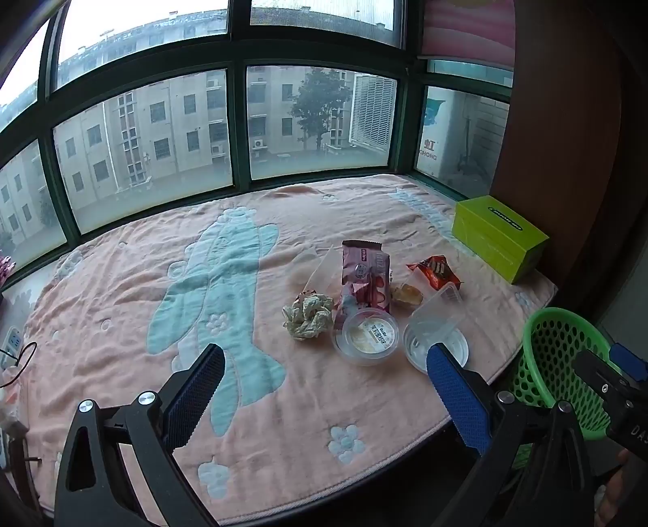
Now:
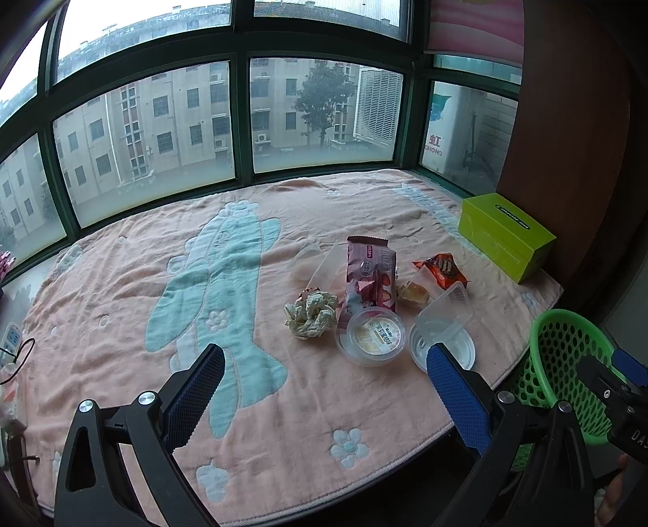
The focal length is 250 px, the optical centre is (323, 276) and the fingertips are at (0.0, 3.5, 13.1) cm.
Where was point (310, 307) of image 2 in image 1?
[307, 308]
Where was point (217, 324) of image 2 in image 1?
[217, 326]
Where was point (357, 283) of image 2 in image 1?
[352, 286]
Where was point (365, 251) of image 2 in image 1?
[359, 255]
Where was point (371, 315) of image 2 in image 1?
[365, 316]
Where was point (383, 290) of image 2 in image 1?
[377, 292]
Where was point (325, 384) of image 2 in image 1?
[322, 383]
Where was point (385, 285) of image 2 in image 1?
[379, 287]
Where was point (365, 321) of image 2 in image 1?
[360, 322]
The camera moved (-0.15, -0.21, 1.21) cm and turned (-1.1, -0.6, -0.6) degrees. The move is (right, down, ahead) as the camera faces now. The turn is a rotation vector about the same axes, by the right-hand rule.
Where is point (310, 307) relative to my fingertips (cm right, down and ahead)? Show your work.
Same point in image 1: (307, 308)
Lens distortion: small
Without the rotation = (307, 308) rotated by (1.1, 0.6, 0.6) degrees = (309, 303)
Parallax in y = 303 - 307 = -4 px, too small to triangulate
Estimated depth ~ 28.8 cm
Right of the camera = (x - centre x) * depth / focal length = (310 - 323) * 28.8 / 250 = -1.5 cm
Down from the camera = (y - centre y) * depth / focal length = (307 - 276) * 28.8 / 250 = 3.6 cm
Offset = (right, down, depth) - fingertips = (-1.5, 3.6, 28.8) - (0.0, 3.5, 13.1) = (-1.5, 0.1, 15.7) cm
Between the fingers? no
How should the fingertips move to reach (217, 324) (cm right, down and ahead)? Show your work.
Same point in image 1: (217, 326)
Lens distortion: small
Without the rotation = (217, 326) rotated by (1.1, 0.6, 0.6) degrees = (220, 320)
Parallax in y = 320 - 324 = -4 px, too small to triangulate
Estimated depth ~ 32.1 cm
Right of the camera ~ -14.7 cm
Down from the camera ~ 6.7 cm
Offset = (right, down, depth) - fingertips = (-14.7, 6.7, 32.1) - (0.0, 3.5, 13.1) = (-14.7, 3.2, 19.0) cm
Between the fingers? no
